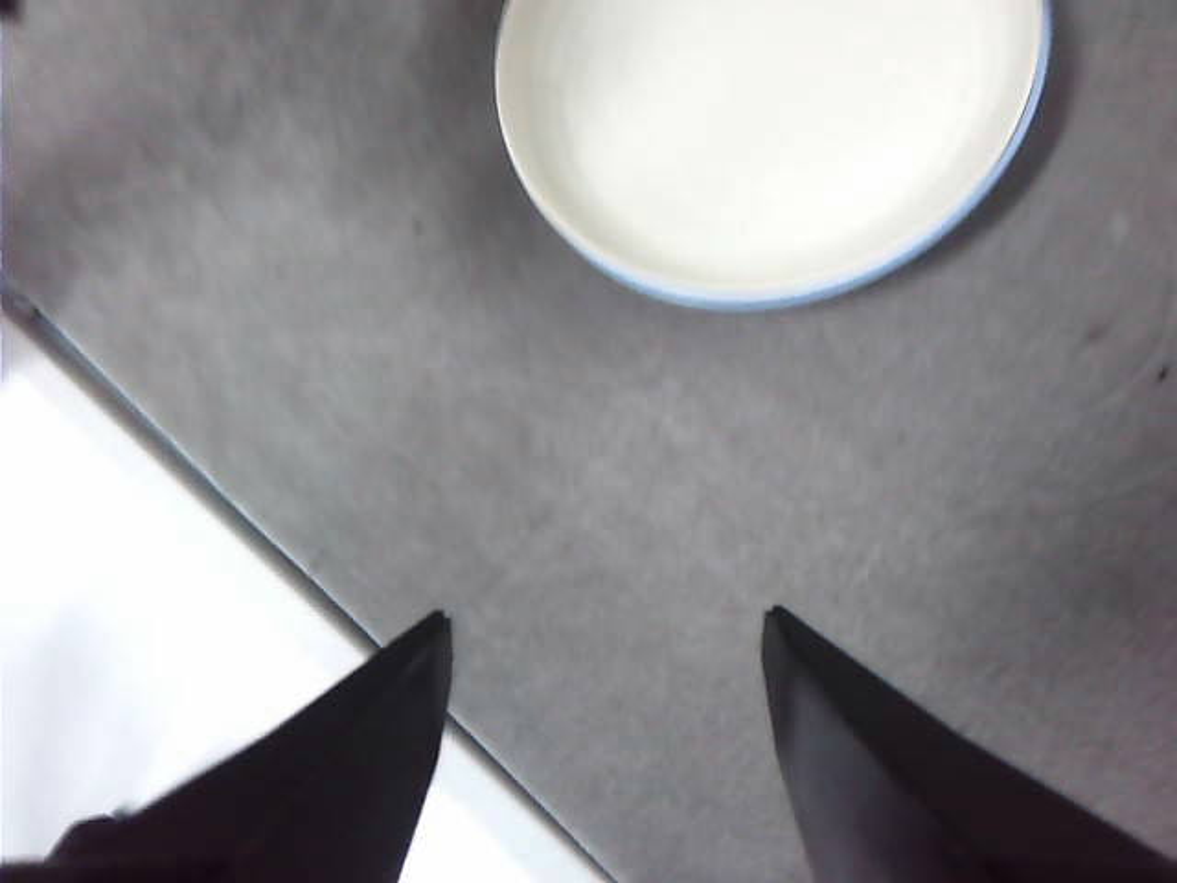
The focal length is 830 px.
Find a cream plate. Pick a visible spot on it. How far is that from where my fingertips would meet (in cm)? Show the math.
Where the fingertips would meet: pixel (609, 638), depth ≈ 12.3 cm
Cream plate: pixel (773, 129), depth ≈ 32.9 cm
Forward = object depth - fingertip depth = 32.9 - 12.3 = 20.6 cm
Right of the fingertips ≈ 6.6 cm
Down from the fingertips ≈ -15.2 cm
Straight-line distance = sqrt(forward^2 + right^2 + down^2) = sqrt(20.6^2 + 6.6^2 + (-15.2)^2) = 26.4 cm
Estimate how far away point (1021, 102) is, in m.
0.28
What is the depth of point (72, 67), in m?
0.47
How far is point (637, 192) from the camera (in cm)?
34.1
